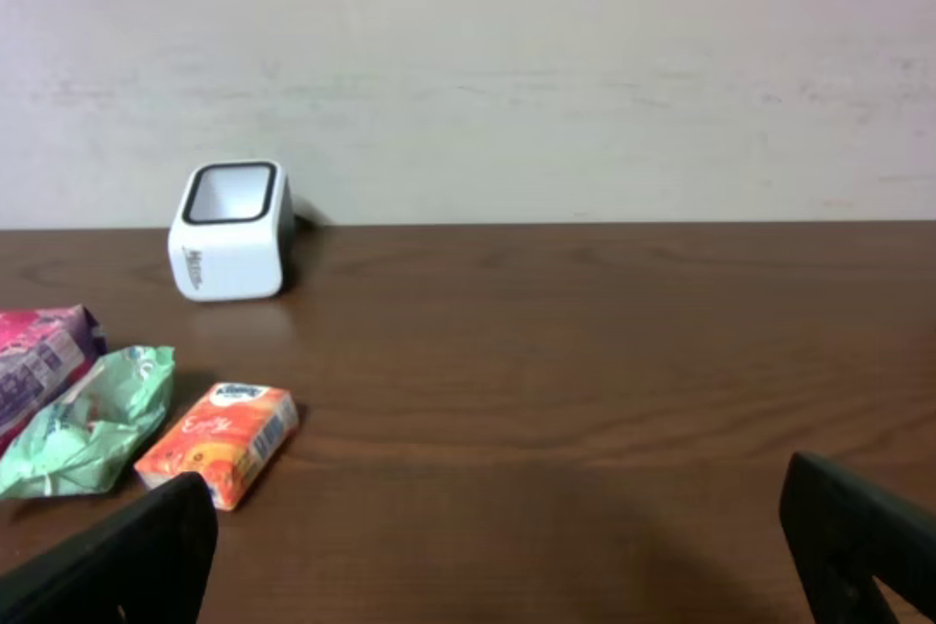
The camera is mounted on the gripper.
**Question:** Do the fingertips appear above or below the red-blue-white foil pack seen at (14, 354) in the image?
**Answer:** Below

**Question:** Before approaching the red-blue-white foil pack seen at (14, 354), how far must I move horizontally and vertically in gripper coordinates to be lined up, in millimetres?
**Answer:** Left by 272 mm / down by 85 mm

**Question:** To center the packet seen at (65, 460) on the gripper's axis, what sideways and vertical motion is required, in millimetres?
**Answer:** Left by 212 mm / down by 114 mm

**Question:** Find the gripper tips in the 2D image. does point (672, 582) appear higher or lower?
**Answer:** Lower

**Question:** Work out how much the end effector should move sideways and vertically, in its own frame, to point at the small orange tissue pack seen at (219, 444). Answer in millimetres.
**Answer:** Left by 141 mm / down by 116 mm

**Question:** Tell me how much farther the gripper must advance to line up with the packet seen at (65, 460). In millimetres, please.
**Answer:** Approximately 150 mm

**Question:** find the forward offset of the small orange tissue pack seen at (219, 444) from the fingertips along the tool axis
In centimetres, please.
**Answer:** Approximately 16.6 cm

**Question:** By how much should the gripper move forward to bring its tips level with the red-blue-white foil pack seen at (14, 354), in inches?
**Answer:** Approximately 8.1 in

